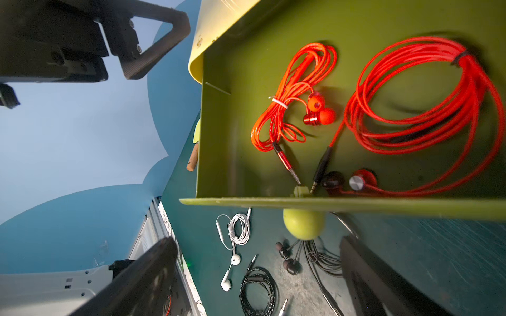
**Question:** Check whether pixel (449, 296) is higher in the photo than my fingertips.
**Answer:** No.

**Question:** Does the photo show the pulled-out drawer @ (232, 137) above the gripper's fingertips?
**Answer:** Yes.

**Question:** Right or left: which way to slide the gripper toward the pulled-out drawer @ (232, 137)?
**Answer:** Left.

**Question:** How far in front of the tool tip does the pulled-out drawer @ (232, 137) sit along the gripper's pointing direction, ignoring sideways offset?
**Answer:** 11.4 centimetres.

